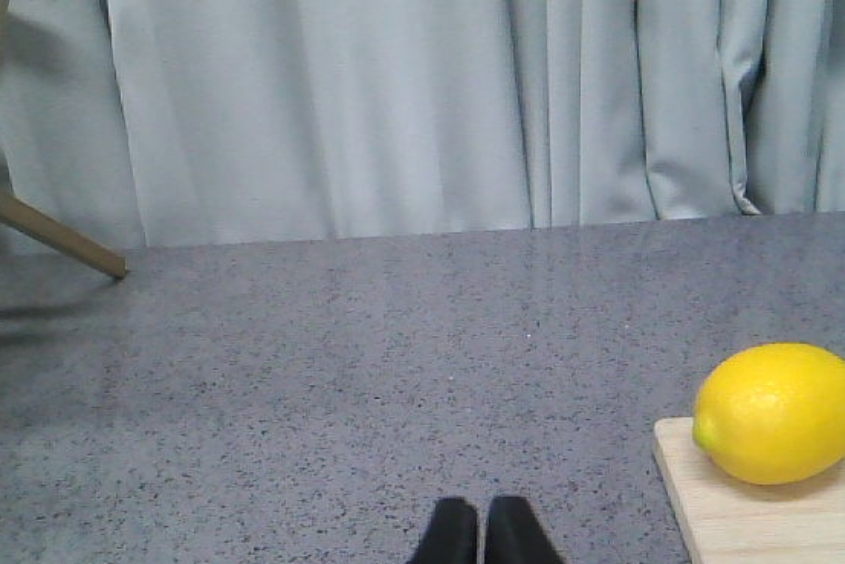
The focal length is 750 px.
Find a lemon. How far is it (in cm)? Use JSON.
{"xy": [780, 414], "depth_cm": 34.1}
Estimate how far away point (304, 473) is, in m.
0.429
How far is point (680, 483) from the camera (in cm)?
37.7
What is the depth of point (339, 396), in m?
0.493
